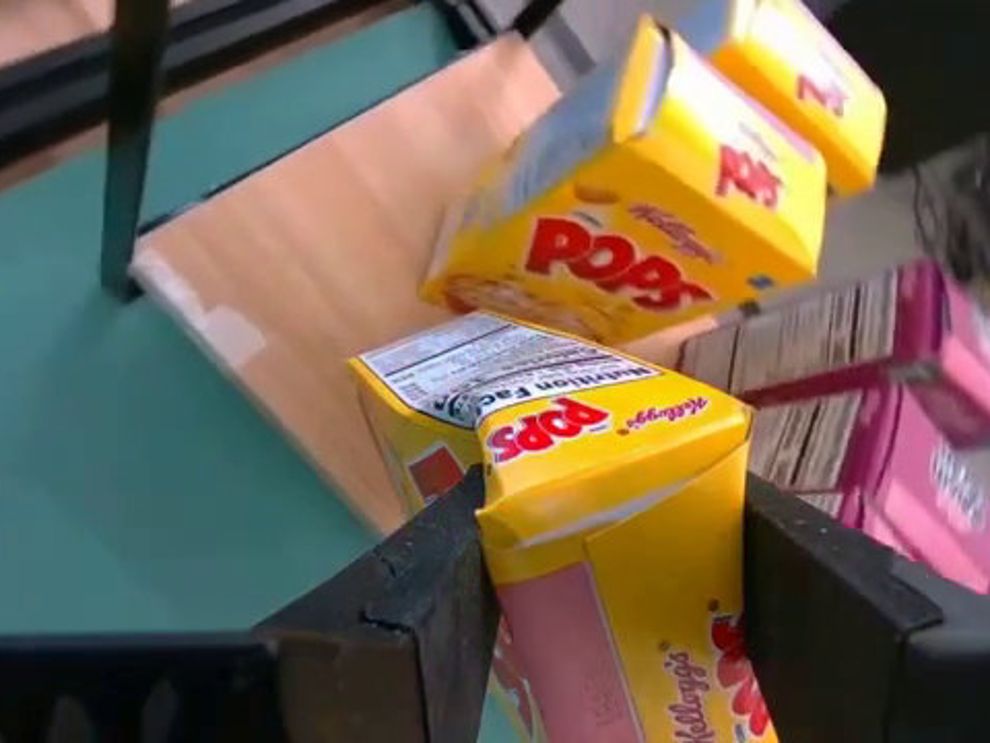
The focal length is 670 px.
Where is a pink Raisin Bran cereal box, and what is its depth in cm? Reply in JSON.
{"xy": [850, 450], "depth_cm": 19.6}
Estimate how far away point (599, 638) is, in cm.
8.8
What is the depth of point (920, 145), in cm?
212.2
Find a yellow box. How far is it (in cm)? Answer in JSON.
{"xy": [644, 213], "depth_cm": 18.0}
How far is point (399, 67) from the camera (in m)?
0.32
